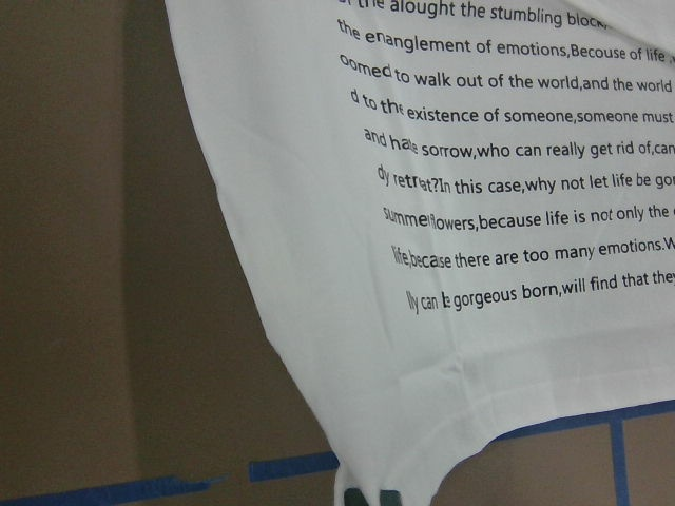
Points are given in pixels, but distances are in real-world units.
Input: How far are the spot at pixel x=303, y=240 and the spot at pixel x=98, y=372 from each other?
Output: Approximately 12.6 cm
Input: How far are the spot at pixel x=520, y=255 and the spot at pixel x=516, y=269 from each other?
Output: Approximately 0.9 cm
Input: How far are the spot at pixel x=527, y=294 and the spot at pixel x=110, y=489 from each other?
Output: Approximately 25.2 cm
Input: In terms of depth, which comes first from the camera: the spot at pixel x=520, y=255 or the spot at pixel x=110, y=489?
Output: The spot at pixel x=110, y=489
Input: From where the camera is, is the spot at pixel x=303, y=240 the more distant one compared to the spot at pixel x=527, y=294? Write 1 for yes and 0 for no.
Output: 0
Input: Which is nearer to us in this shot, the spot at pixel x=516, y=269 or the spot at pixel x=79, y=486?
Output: The spot at pixel x=79, y=486
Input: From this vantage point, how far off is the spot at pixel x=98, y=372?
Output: Approximately 24.9 cm
